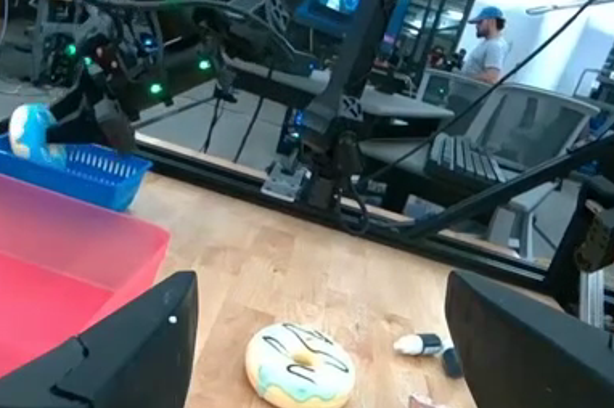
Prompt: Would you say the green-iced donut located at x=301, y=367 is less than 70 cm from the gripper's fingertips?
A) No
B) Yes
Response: B)

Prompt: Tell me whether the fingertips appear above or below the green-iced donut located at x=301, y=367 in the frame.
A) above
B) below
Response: A)

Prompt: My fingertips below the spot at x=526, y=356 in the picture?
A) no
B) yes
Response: A)

